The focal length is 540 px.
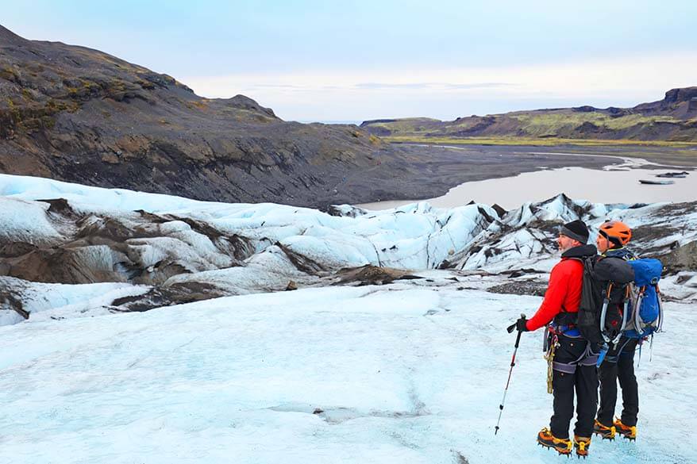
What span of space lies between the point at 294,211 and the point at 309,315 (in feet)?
56.6

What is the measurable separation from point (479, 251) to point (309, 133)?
52.4 m

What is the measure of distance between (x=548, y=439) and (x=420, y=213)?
27.2m

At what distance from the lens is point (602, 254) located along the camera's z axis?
502cm

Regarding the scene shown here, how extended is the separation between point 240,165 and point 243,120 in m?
17.9

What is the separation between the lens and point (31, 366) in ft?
26.8

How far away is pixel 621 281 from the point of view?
4523mm

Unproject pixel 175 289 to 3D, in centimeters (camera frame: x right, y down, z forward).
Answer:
(-504, 167, 1568)

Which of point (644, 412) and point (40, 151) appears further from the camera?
point (40, 151)

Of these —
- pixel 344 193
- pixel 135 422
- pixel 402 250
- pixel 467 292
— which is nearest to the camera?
pixel 135 422

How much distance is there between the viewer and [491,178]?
73.5m

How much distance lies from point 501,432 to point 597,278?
73.9 inches

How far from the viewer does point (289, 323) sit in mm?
10203

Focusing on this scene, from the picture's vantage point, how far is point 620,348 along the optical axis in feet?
16.5

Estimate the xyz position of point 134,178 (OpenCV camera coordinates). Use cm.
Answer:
(-2064, -521, 5181)

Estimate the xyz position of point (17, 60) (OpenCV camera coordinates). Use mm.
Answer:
(-37246, -19316, 60500)

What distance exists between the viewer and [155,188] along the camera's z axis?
5169 cm

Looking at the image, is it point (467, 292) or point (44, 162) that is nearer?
point (467, 292)

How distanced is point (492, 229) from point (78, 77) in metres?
53.7

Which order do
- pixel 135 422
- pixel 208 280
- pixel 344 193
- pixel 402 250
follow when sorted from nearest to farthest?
pixel 135 422
pixel 208 280
pixel 402 250
pixel 344 193

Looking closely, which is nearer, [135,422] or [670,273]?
[135,422]

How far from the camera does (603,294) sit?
15.3ft

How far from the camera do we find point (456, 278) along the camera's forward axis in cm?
1759
